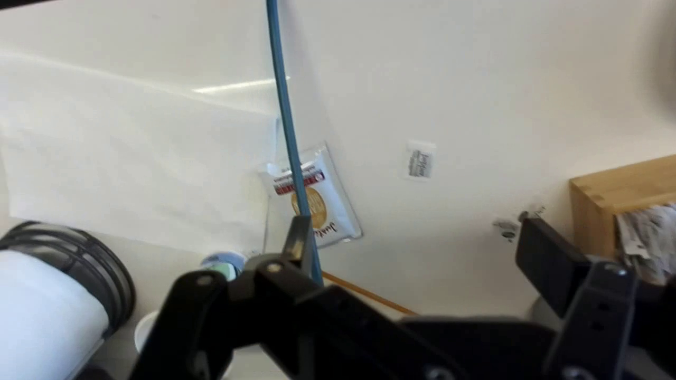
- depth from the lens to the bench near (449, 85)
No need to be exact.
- 336 millimeters
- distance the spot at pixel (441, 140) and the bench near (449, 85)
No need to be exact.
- 50 millimeters
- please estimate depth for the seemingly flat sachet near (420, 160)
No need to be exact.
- 367 millimeters
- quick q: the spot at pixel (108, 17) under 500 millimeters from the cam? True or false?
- true
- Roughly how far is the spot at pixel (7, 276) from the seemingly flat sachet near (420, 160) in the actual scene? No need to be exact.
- 416 millimeters
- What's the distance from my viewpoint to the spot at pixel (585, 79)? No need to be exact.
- 324 millimeters
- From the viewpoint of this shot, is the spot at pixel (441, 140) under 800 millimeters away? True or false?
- true
